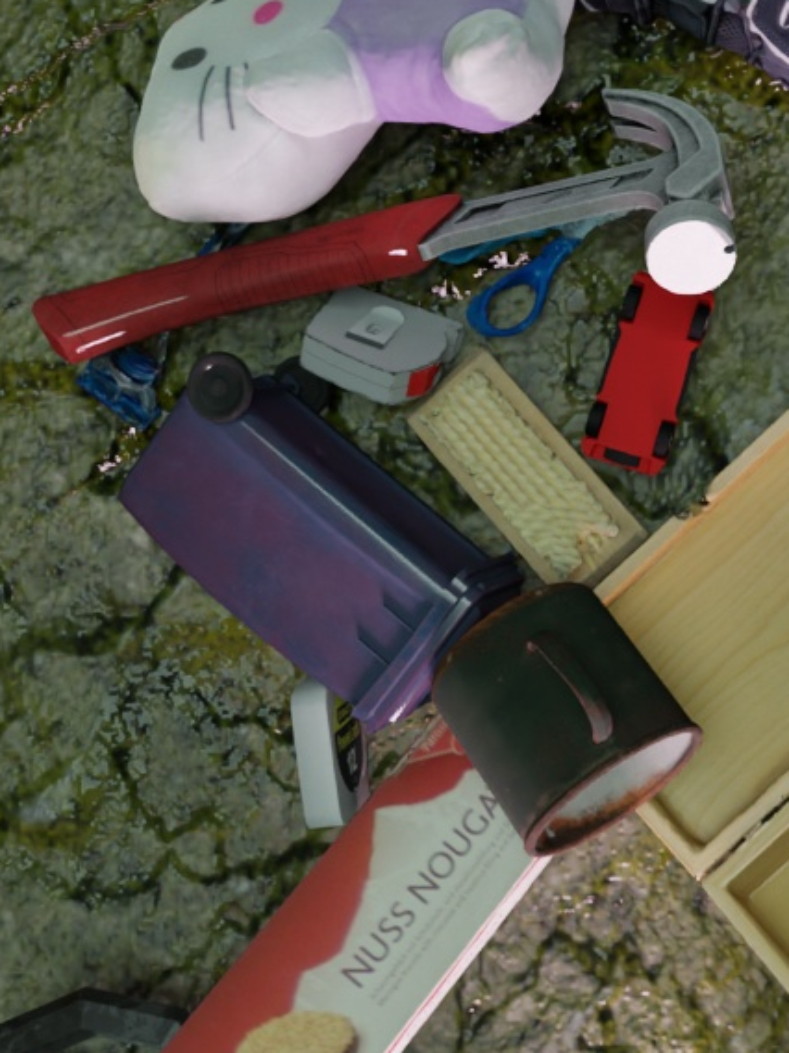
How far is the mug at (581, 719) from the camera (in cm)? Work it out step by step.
Edges: (498, 606), (628, 813)
Physical span ≈ 9.7 cm
Apparent span = sqrt((628 - 498)^2 + (813 - 606)^2) = 244 px
Focal length ≈ 1700 px
Distance from the camera = focal length * physical span / apparent span = 1700 * 9.7 / 244 = 67.6 cm
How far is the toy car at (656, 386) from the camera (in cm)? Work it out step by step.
Edges: (670, 293), (620, 467)
Physical span ≈ 8.1 cm
Apparent span = sqrt((670 - 620)^2 + (467 - 293)^2) = 181 px
Distance from the camera = focal length * physical span / apparent span = 1700 * 8.1 / 181 = 76.1 cm
